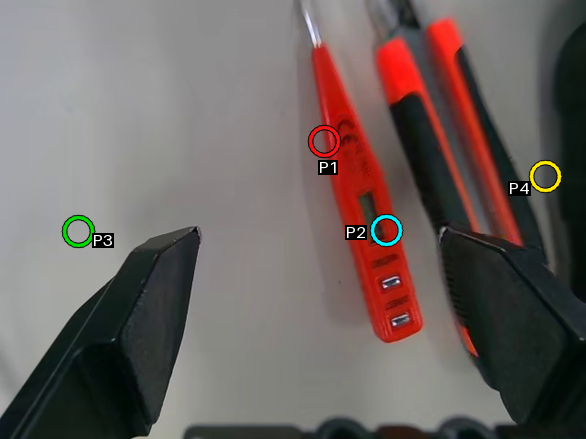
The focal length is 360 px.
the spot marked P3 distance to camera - 11.6 cm.
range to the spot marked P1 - 12.4 cm.
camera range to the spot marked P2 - 12.2 cm.
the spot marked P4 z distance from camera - 13.6 cm.
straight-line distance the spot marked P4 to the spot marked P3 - 16.8 cm.
